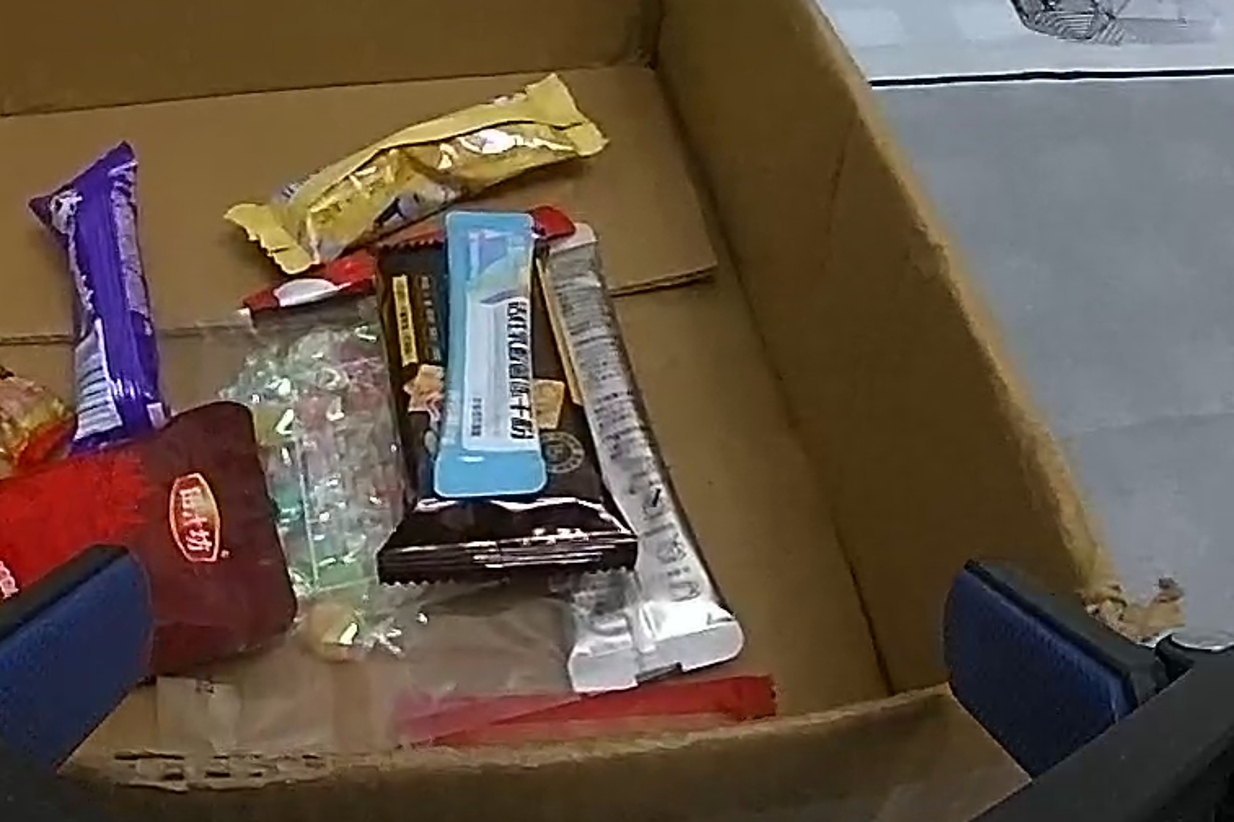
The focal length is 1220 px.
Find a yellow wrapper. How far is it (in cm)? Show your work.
Pixel: (455, 157)
Opposite edges: (254, 240), (577, 108)
Span in pixels = √((577 - 254)² + (240 - 108)²) = 349 px
Real span ≈ 11.8 cm
Distance = focal length × real span / span in pixels = 1220 × 11.8 / 349 = 41.2 cm
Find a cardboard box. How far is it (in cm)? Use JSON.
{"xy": [237, 8], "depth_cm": 44.0}
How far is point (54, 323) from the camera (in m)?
0.36
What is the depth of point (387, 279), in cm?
33.4
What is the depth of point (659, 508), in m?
0.29
